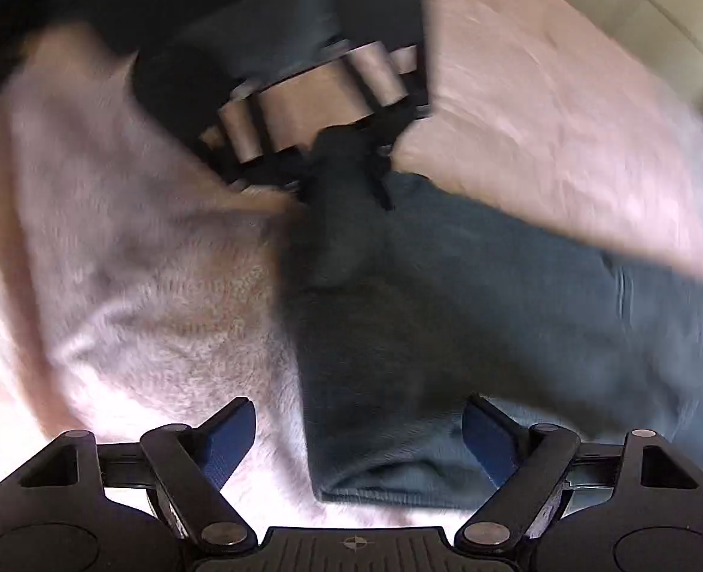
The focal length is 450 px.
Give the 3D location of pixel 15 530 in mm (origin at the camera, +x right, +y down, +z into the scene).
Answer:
(-52, 37, 45)

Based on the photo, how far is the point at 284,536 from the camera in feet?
0.183

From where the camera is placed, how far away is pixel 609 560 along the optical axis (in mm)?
45

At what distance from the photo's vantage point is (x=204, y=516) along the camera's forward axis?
0.059 meters

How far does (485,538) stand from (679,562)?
3.0 cm

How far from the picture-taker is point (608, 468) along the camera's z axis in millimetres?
71

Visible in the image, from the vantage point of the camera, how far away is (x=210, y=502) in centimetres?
6.3

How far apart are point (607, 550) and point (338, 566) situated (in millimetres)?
38

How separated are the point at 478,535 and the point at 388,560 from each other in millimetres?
14

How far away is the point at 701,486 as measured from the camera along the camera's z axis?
5.4 centimetres

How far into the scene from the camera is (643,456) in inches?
2.71

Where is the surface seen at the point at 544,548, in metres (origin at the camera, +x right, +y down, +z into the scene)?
(0.027, 0.036, 0.050)

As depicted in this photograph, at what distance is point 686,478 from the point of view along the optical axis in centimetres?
5.8

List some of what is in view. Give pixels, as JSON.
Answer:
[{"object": "pink bedspread", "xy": [87, 254]}, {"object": "jeans", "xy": [475, 314]}]
